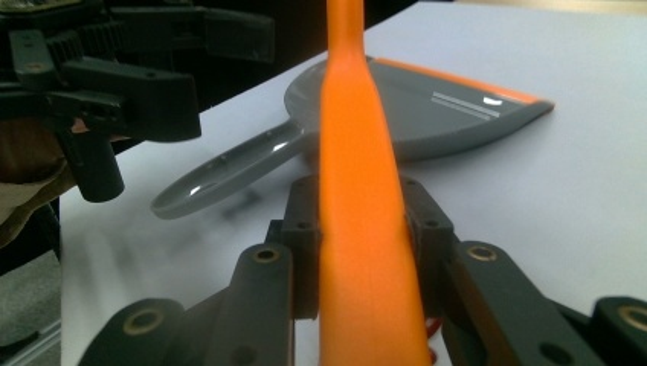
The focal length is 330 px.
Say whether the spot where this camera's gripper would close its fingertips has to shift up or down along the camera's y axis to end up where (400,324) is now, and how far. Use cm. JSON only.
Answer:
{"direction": "down", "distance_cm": 2.1}

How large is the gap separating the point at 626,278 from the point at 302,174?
0.18m

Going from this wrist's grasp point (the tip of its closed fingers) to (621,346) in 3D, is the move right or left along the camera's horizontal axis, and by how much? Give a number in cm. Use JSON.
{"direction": "right", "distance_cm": 3.7}

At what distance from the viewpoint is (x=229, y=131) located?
0.32 m

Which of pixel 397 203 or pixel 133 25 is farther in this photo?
pixel 133 25

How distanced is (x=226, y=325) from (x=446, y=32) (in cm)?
39.9

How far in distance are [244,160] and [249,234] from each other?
0.05 meters

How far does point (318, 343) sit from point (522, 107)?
182 millimetres

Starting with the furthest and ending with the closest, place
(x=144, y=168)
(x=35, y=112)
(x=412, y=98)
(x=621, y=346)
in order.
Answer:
(x=144, y=168) → (x=412, y=98) → (x=35, y=112) → (x=621, y=346)

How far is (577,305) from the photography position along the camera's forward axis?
132 mm

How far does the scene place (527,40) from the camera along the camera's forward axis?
1.017 ft

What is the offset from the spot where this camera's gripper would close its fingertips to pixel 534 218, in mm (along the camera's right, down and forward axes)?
(98, 12, 54)

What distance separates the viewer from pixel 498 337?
48mm

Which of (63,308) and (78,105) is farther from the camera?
(63,308)

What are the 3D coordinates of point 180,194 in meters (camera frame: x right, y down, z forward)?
(-0.081, 0.007, 0.188)

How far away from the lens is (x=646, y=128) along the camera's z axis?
0.19 m

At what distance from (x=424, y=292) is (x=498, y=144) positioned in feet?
0.56

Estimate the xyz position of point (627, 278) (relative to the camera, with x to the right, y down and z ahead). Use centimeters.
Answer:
(12.5, 3.9, 13.5)

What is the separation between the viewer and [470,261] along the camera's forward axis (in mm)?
65

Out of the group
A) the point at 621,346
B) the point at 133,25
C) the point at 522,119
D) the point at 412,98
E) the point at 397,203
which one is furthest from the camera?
the point at 412,98

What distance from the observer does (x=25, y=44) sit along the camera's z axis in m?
0.12

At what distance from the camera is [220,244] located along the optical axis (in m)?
0.20

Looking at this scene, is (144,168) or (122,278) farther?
(144,168)

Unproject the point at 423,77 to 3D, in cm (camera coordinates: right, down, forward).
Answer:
(8.8, -9.2, 28.9)

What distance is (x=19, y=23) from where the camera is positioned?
13.1 centimetres

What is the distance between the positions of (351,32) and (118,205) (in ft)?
0.81

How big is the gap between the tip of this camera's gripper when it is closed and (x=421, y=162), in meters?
0.12
